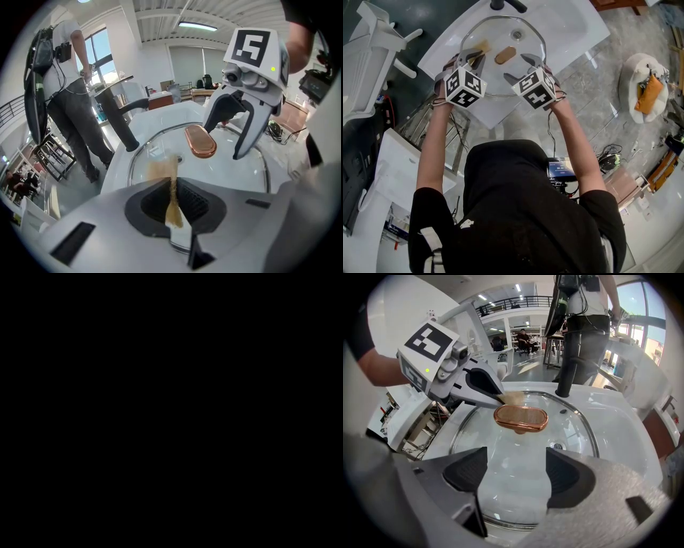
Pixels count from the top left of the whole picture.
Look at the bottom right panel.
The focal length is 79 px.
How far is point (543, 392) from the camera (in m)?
0.246
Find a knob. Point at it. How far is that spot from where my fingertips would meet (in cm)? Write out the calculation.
Where the fingertips would meet: pixel (510, 445), depth ≈ 10.7 cm
Knob: pixel (520, 418), depth ≈ 10.4 cm
Forward = object depth − fingertip depth = 10.4 − 10.7 = -0.3 cm
Right of the fingertips ≈ 1.3 cm
Down from the fingertips ≈ -3.8 cm
Straight-line distance = √(forward² + right² + down²) = √((-0.3)² + 1.3² + (-3.8)²) = 4.0 cm
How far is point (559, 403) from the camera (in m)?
0.219
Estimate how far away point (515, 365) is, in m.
2.243
